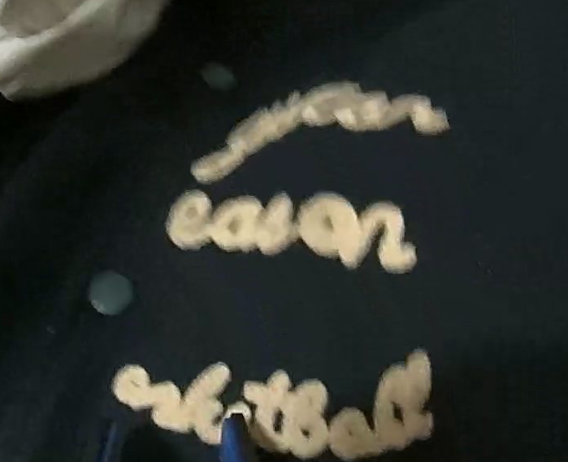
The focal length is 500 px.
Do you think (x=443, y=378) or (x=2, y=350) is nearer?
(x=443, y=378)

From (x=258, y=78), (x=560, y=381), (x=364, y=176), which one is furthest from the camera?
(x=258, y=78)

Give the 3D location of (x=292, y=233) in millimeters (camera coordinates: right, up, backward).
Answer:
(2, -1, -147)

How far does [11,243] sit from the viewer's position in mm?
166

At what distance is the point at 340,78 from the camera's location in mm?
190

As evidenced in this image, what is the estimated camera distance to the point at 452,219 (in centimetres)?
13.6

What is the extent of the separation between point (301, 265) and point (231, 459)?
0.196 ft

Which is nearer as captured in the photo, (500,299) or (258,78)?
(500,299)

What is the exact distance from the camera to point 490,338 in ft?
0.363

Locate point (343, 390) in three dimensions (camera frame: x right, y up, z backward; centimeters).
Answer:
(1.5, -3.8, -11.6)

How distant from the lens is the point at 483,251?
0.127 metres

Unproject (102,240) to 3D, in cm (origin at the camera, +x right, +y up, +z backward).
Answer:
(-6.3, -0.2, -16.6)

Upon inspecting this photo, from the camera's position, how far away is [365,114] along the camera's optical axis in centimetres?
17.1

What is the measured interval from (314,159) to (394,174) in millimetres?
27

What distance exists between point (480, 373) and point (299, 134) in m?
0.101

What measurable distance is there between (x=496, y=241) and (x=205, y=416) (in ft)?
0.296

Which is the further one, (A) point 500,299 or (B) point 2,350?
(B) point 2,350

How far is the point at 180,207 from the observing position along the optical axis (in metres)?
0.168

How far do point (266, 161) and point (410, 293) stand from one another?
7.0 centimetres

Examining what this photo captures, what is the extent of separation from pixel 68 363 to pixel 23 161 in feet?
0.332

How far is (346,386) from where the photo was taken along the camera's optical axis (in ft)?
0.382

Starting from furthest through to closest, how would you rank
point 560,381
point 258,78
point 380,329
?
point 258,78 > point 380,329 > point 560,381

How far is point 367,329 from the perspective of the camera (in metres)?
0.124
